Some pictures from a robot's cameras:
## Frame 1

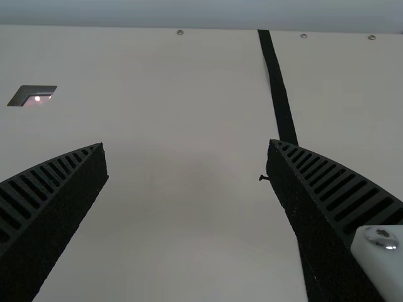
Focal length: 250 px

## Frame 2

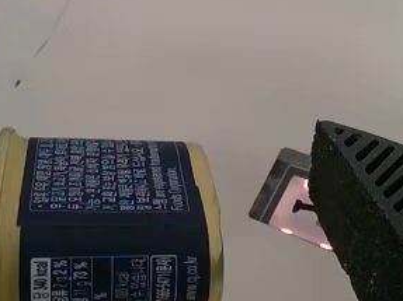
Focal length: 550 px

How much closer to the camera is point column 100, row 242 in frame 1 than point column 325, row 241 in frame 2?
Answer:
6.4 centimetres
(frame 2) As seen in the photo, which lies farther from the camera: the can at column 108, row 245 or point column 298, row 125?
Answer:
Point column 298, row 125
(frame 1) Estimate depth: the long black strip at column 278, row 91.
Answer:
40.5 centimetres
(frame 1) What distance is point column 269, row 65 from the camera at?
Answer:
44.7 centimetres
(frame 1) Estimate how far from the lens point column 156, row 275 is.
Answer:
24.0 centimetres
